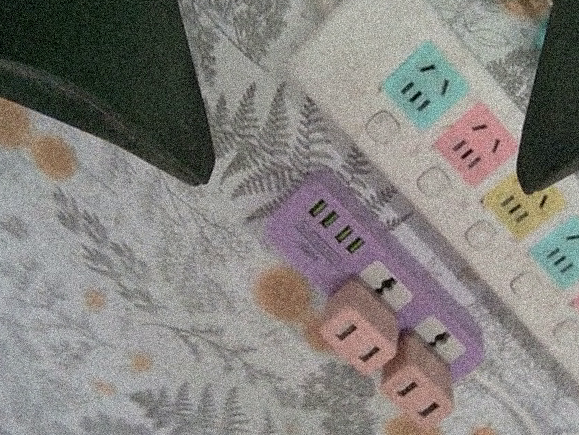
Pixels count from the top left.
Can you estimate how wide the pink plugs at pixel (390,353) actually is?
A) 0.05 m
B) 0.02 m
A
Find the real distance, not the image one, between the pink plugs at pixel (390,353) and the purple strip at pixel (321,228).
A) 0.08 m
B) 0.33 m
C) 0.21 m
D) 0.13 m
A
